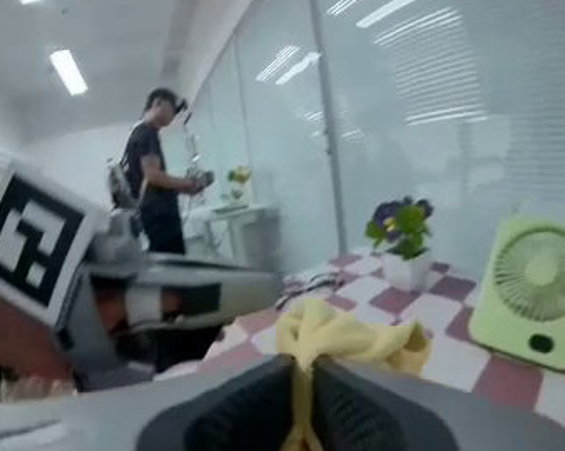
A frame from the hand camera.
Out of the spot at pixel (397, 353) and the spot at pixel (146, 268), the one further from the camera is the spot at pixel (146, 268).
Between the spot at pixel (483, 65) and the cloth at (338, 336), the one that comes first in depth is the cloth at (338, 336).
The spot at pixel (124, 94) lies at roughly 3720 millimetres from the camera.
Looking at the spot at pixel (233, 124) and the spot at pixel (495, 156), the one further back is the spot at pixel (233, 124).
